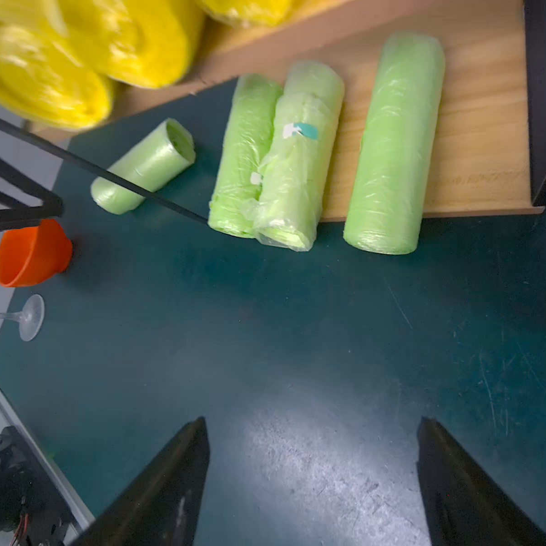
in gripper frame, up/down to the light green roll located at <295, 164> (millimeters)? up 50
Which way is the light green roll located at <295, 164> from the fingertips, left or right, and how far (millimeters)? left 11
Approach-axis distance from fingertips to the light green roll located at <295, 164>, please. Measure in millimeters. 181
